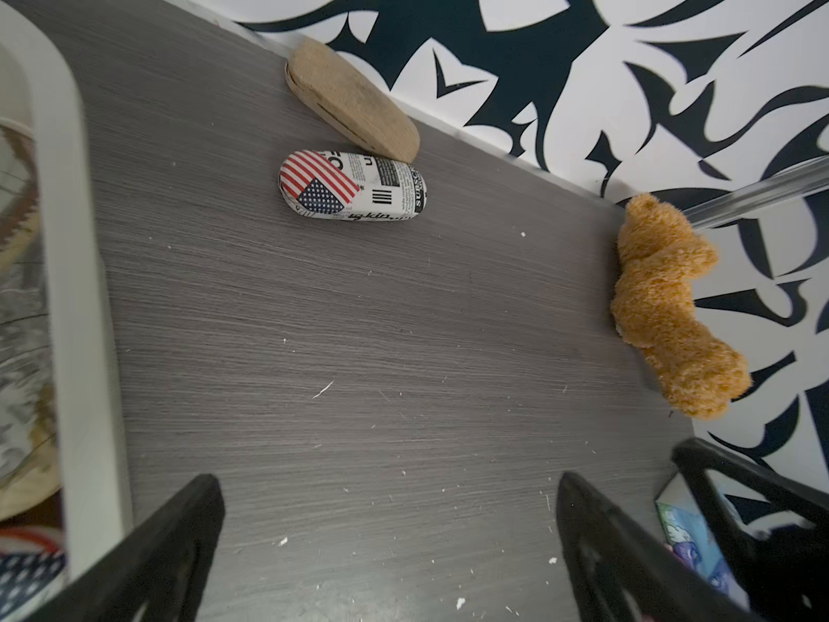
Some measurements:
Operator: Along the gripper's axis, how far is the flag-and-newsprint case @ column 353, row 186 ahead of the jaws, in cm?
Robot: Roughly 28.9cm
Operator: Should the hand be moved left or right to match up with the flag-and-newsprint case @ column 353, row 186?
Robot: Left
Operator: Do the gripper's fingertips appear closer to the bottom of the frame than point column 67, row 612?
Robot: No
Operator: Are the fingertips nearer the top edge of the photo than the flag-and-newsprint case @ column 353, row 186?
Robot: No
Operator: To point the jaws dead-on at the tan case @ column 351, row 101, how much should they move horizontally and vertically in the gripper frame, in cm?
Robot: Left 3.1cm, up 9.6cm
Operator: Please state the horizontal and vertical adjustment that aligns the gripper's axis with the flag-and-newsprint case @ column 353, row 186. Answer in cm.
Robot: Left 2.6cm, up 2.6cm
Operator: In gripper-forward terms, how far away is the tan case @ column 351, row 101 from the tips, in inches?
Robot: Roughly 13.9in
